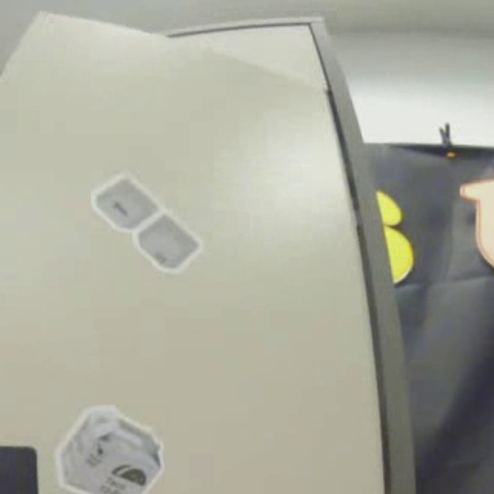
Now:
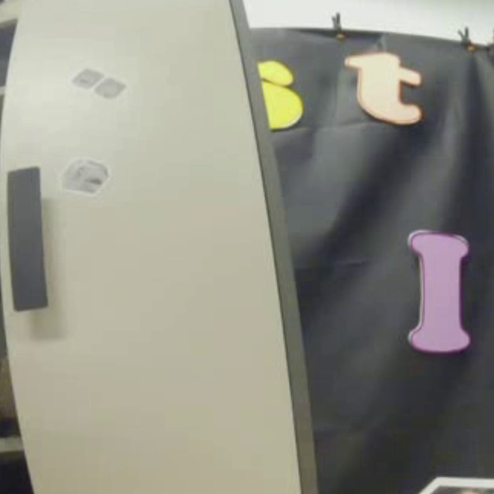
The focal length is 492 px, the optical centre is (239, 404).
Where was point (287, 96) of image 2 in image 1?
[397, 240]
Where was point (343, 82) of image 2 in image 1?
[459, 219]
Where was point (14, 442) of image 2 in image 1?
out of view
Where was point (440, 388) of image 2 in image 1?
out of view
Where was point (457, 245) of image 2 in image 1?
out of view
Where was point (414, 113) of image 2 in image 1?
out of view
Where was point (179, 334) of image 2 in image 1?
out of view
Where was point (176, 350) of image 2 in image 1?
out of view
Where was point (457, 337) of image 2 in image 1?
out of view
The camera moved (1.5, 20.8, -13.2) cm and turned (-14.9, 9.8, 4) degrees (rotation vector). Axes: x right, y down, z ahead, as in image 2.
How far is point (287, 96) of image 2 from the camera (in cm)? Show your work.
Same point in image 1: (397, 240)
Lens distortion: too large to triangulate
Depth by eye ≈ 91.4 cm
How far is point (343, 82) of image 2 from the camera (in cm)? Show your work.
Same point in image 1: (459, 219)
Lens distortion: too large to triangulate
Depth by eye ≈ 90.8 cm
